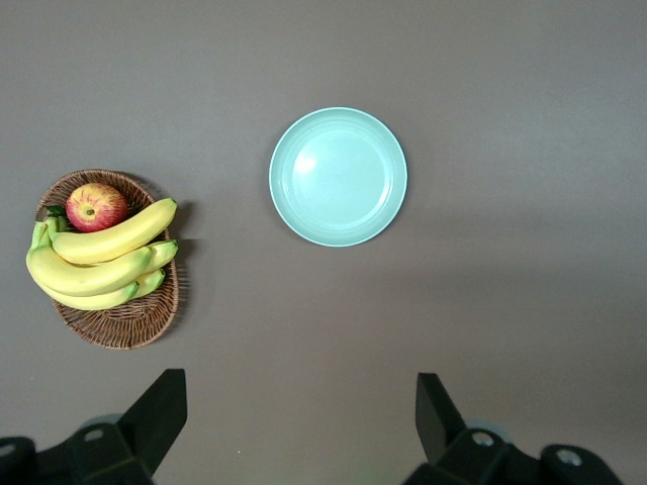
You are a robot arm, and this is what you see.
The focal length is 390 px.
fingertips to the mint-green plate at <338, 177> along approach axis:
42.9 centimeters
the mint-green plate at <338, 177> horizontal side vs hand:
right
